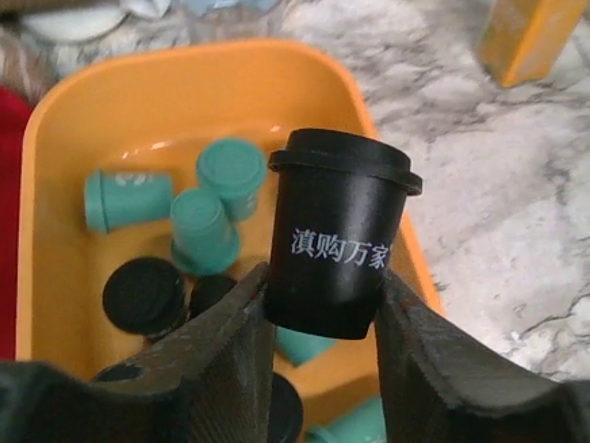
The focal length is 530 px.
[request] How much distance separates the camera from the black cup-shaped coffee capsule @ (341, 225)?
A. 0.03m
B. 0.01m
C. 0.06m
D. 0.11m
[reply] D
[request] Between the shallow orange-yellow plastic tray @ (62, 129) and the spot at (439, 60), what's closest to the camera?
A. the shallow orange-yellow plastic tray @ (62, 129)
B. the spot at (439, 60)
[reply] A
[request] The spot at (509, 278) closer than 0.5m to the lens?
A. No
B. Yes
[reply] B
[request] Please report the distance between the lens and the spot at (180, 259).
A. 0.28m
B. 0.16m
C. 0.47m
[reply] A
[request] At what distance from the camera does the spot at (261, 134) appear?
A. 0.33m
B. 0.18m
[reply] A
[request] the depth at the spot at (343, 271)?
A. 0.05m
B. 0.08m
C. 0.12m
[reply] C
